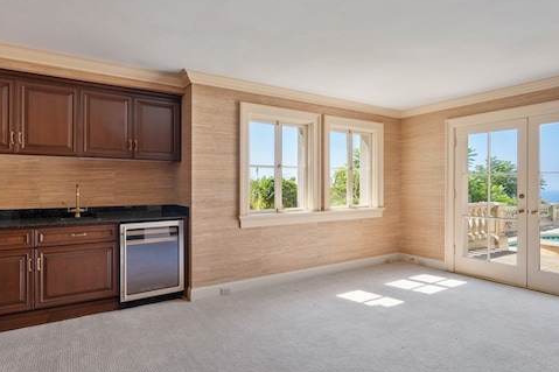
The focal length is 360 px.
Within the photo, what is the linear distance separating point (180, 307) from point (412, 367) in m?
2.33

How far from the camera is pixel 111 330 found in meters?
3.18

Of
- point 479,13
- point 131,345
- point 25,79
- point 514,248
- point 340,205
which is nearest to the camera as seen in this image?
point 479,13

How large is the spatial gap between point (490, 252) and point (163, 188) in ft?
13.8

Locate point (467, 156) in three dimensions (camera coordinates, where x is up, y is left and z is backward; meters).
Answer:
(0.40, -2.57, -4.74)

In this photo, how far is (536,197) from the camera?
3.96 meters

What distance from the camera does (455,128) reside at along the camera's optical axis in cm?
483

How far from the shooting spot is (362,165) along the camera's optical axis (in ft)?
17.8

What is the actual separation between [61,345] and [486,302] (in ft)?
12.7

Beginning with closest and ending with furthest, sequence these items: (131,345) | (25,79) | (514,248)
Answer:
(131,345), (25,79), (514,248)

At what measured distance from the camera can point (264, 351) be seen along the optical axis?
2.69 m

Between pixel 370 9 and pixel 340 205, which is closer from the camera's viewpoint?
pixel 370 9

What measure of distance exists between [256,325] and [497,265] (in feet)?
10.4

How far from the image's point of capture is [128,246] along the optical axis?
146 inches

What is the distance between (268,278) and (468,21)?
3351mm

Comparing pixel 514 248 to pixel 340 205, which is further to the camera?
pixel 340 205

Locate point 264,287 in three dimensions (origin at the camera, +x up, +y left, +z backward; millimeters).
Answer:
(-1210, 168, -4343)

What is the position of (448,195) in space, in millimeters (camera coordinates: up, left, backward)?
(-130, -2377, -4889)

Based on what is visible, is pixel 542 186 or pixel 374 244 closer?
pixel 542 186

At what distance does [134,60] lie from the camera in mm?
3599

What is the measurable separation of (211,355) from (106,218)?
6.26 feet

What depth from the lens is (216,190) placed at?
4097mm

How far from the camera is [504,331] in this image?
2.89 metres
